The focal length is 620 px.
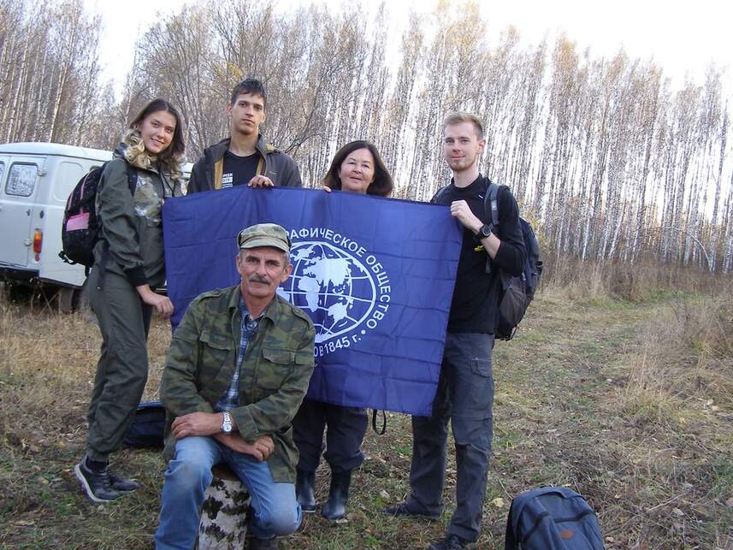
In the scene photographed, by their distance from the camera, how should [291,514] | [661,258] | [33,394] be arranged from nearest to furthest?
1. [291,514]
2. [33,394]
3. [661,258]

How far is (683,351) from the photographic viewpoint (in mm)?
8287

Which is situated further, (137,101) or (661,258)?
(137,101)

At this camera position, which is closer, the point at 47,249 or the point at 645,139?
the point at 47,249

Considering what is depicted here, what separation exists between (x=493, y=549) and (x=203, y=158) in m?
3.13

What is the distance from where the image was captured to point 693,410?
6106 millimetres

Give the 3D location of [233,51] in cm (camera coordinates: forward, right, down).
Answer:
(1664, -359, -600)

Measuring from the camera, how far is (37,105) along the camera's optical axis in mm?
27909

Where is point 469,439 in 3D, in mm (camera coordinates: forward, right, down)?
(3611, 593, 952)

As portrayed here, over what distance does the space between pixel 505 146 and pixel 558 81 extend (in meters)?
4.21

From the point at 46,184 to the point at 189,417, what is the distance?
24.8 feet

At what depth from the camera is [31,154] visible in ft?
31.1

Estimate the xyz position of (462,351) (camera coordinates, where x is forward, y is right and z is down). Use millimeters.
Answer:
(3735, 572, 456)

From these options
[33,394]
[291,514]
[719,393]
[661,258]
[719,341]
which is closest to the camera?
[291,514]

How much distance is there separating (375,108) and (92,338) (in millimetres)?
21942

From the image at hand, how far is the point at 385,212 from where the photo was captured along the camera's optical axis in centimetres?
396

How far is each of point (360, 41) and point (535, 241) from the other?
24969mm

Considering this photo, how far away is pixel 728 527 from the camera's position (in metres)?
3.80

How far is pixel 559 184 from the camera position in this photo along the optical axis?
29855 millimetres

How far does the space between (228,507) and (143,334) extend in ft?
4.16

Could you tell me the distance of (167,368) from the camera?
316cm

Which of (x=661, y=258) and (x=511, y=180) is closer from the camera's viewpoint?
(x=661, y=258)

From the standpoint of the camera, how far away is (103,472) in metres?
3.81
